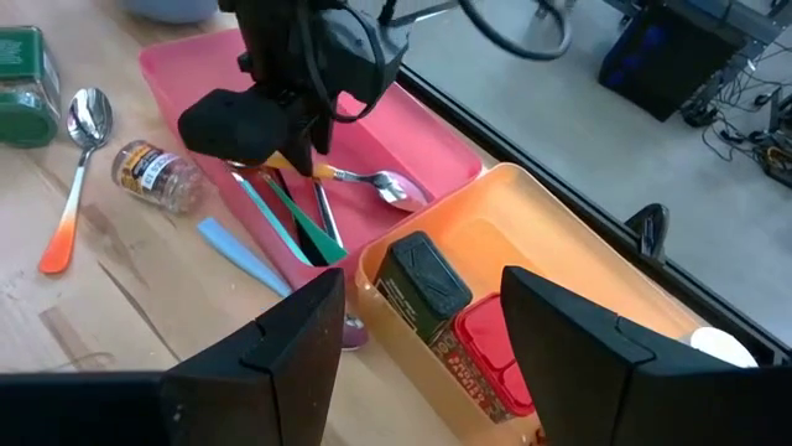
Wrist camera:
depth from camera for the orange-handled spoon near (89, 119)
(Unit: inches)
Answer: 13.2 inches, roughly.
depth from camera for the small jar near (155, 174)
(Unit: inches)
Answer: 11.7 inches, roughly.
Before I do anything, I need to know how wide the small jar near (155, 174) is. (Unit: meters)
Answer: I'd put it at 0.038 meters.
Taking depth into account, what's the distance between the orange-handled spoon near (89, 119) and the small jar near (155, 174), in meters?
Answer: Estimated: 0.100 meters.
